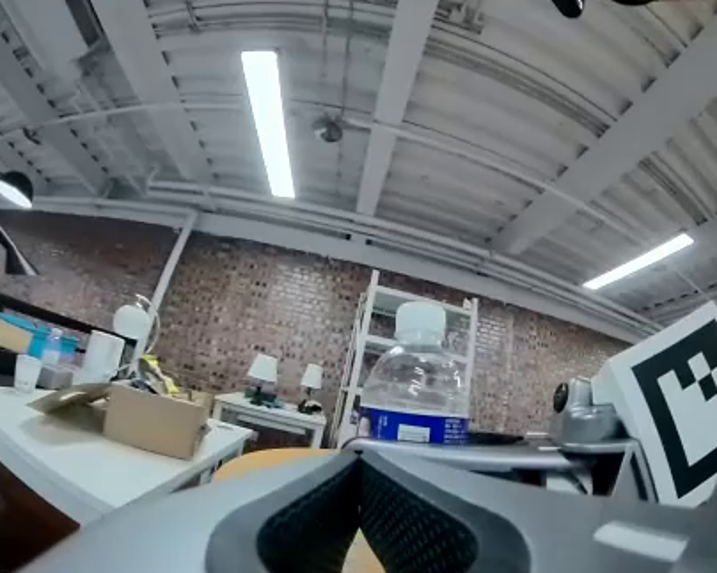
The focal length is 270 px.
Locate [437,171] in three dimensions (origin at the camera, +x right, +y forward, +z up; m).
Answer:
(0.712, 2.343, 1.061)

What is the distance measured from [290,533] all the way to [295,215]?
2.807m

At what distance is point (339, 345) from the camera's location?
2.641 meters

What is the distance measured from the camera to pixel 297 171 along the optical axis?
2683mm

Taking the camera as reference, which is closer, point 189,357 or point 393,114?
point 393,114

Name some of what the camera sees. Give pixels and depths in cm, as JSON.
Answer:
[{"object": "bottle", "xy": [419, 391], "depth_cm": 12.6}]

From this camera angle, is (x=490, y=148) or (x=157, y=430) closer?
(x=157, y=430)

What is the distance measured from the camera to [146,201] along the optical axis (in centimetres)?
283.7

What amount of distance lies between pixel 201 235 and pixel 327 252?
1502mm

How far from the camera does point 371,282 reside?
2.202m

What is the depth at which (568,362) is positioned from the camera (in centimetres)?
290.8

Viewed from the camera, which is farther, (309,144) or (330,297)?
(330,297)

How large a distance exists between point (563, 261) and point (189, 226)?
4535 millimetres

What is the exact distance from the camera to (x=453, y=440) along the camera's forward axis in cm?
11.3

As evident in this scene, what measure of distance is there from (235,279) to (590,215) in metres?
3.716

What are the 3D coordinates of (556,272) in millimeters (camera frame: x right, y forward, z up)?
(2635, 3149, 252)

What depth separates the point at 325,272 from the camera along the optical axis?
9.535 ft

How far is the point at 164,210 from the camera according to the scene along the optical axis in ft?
9.149
